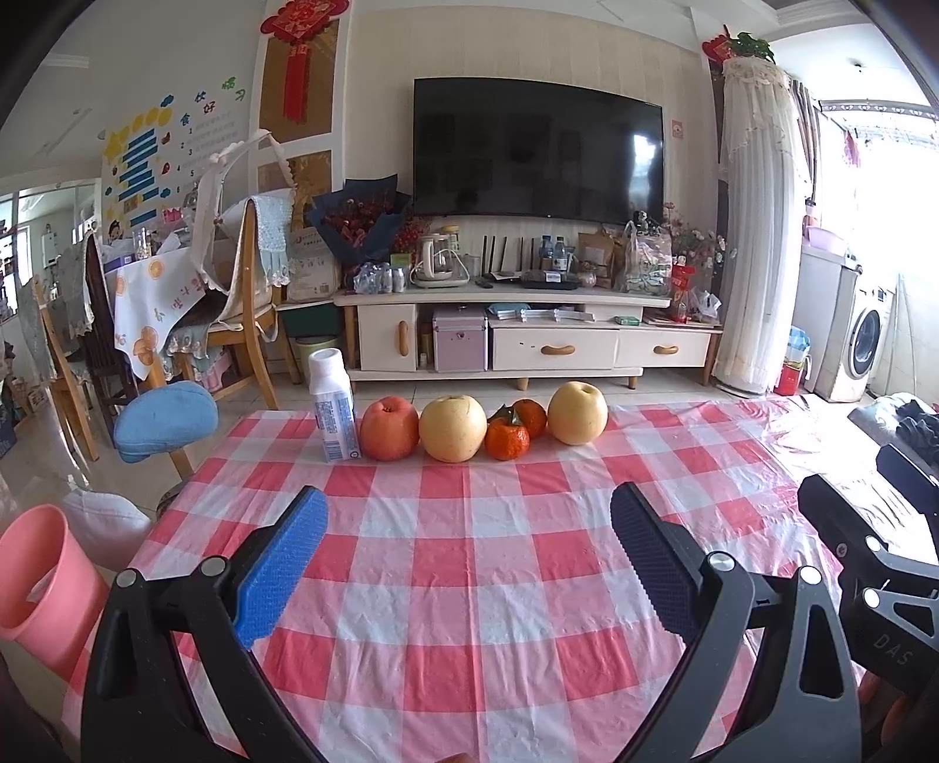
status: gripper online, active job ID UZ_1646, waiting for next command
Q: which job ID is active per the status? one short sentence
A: The active job ID is UZ_1646.
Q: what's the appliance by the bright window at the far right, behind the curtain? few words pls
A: a washing machine
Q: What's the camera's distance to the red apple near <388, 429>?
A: around 40 centimetres
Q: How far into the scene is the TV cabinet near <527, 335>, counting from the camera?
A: around 145 centimetres
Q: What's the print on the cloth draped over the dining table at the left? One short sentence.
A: It's white with orange fruit-like shapes printed on it.
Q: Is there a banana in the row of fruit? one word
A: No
